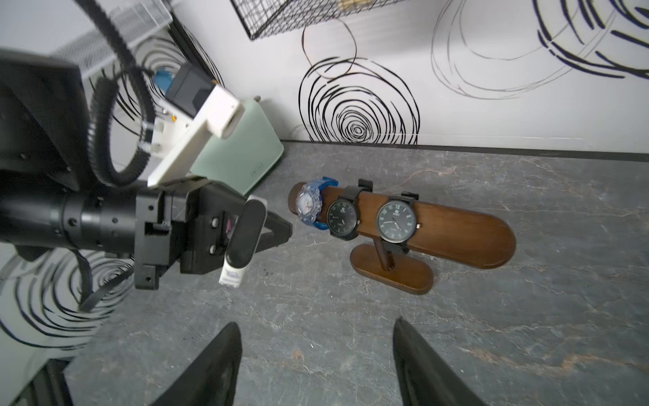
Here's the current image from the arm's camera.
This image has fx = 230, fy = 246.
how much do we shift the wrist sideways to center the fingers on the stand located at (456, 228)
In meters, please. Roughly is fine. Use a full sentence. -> The side-to-side move that centers the gripper on the stand located at (456, 228) is 0.12 m right.
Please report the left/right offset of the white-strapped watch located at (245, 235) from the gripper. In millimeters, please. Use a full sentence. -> The sideways correction needed to align the end effector with the white-strapped watch located at (245, 235) is 51 mm left.
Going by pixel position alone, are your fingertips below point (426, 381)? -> Nope.
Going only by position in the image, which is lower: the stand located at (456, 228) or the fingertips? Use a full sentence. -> In the image, the fingertips appear lower than the stand located at (456, 228).
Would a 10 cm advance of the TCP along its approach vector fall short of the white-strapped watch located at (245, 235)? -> nope
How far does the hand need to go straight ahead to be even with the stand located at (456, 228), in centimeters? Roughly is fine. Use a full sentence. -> The remaining forward travel before the fingers are even with the stand located at (456, 228) is 11 cm.
